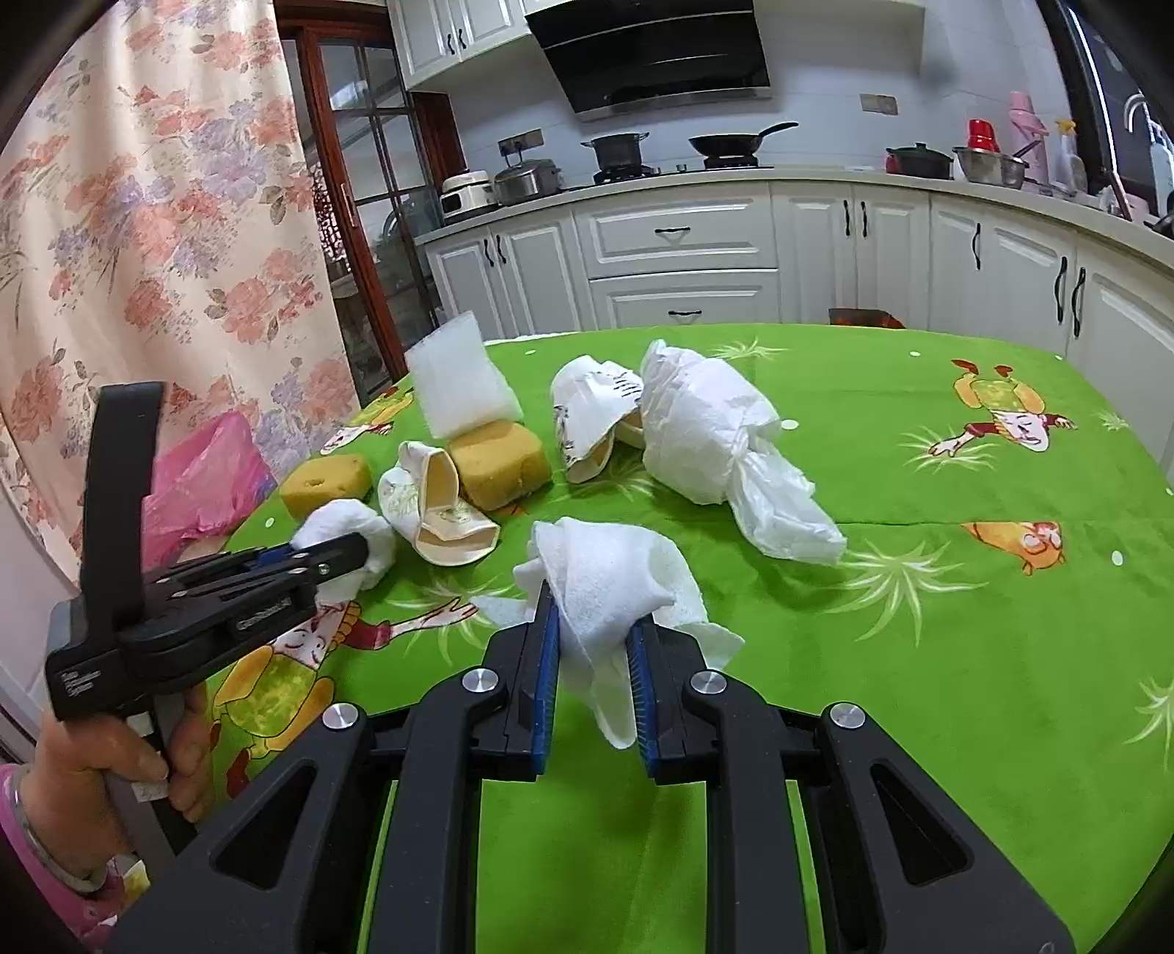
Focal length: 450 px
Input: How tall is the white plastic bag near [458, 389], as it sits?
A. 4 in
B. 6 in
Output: A
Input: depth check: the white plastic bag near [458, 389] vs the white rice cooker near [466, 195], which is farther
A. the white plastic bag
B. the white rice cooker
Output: B
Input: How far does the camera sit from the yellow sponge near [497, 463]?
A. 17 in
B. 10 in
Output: B
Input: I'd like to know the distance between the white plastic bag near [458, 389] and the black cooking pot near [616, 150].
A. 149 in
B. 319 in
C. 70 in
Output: C
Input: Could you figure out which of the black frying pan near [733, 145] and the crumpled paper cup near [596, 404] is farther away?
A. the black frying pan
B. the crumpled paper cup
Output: A
